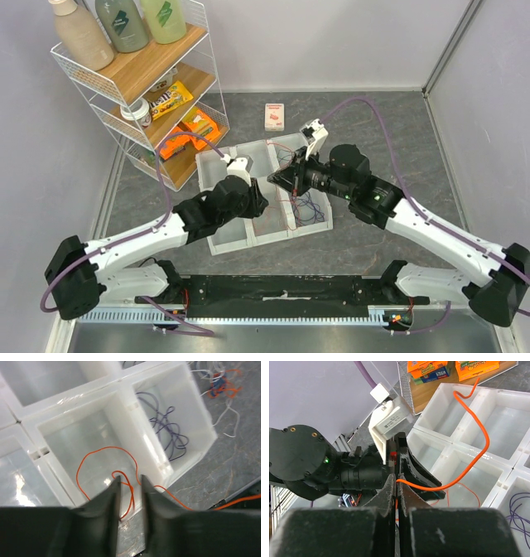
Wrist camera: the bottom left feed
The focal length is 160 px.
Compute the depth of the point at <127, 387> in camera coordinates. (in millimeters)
199 millimeters.
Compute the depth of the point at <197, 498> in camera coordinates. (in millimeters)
355 millimeters.
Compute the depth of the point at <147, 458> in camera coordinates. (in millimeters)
220 millimeters.
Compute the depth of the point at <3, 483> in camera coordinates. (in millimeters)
206 millimeters.
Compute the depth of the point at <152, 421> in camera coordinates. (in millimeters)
298 millimeters.
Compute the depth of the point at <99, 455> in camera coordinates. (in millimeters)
259 millimeters.
